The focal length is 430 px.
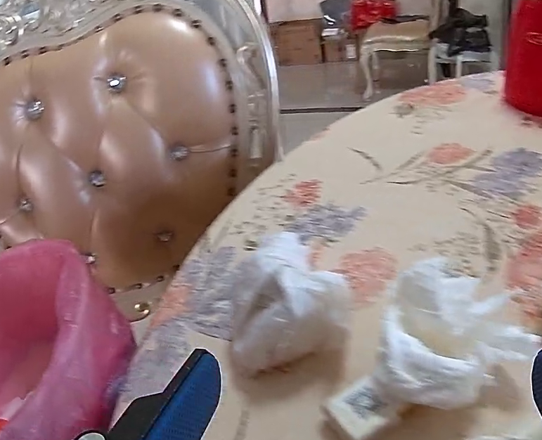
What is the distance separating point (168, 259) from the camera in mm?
653

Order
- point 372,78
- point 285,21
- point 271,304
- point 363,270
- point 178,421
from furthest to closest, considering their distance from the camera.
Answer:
1. point 285,21
2. point 372,78
3. point 363,270
4. point 271,304
5. point 178,421

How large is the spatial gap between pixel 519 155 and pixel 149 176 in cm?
46.3

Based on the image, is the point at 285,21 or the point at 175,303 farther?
the point at 285,21

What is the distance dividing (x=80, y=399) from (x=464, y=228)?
0.330 metres

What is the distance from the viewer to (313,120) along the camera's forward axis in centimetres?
276.7

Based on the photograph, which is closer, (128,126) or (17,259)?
(17,259)

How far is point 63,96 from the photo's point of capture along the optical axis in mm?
516

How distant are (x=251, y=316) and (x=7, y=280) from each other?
0.307 m

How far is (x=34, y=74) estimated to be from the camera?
0.509m

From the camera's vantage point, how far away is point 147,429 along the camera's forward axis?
82mm

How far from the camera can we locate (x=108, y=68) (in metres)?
0.522

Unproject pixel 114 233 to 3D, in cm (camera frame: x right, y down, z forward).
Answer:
(-22.5, 1.7, 58.9)

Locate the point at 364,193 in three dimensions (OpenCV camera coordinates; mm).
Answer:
(91, -26, 418)

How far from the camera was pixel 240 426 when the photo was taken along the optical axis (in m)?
0.237

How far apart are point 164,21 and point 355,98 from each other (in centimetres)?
258.3

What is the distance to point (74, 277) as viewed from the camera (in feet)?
1.032

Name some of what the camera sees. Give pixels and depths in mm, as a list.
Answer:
- crumpled plastic bag [284, 303]: 240 mm
- small flat carton [365, 409]: 211 mm
